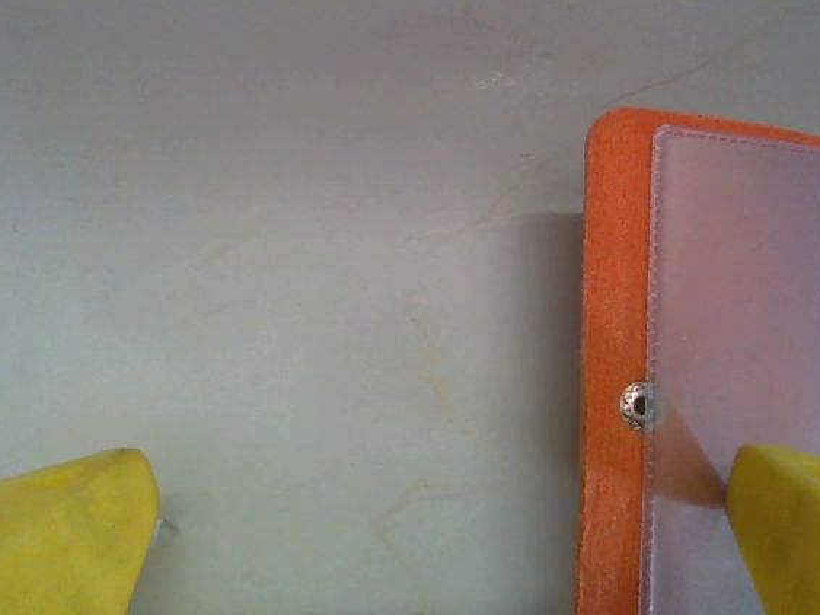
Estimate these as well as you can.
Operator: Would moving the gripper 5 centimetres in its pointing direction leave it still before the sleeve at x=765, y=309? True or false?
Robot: False
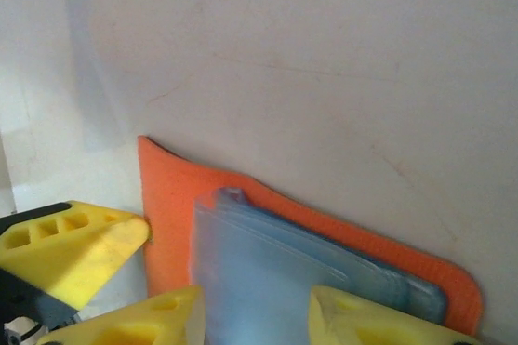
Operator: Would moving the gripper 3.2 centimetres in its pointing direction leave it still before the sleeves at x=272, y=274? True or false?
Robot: False
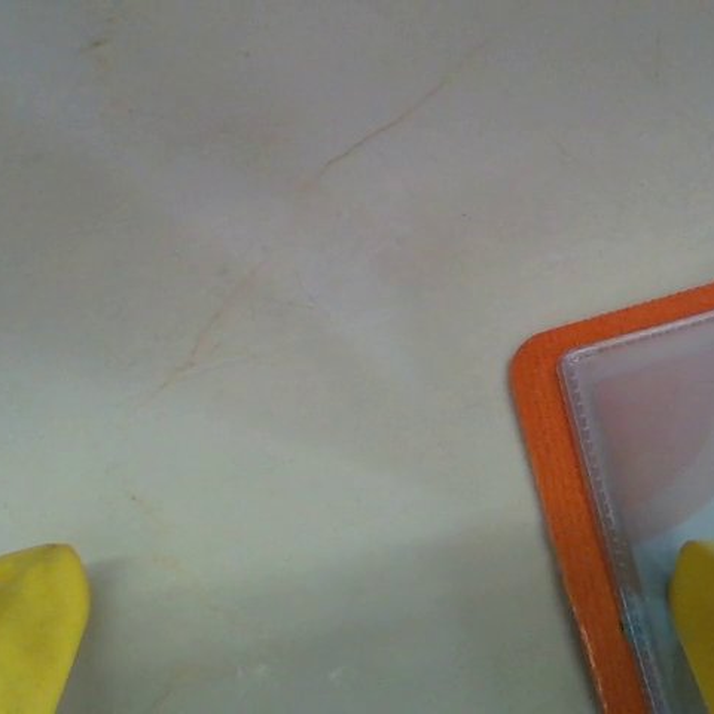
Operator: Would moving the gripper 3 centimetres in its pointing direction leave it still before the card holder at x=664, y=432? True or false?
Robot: False
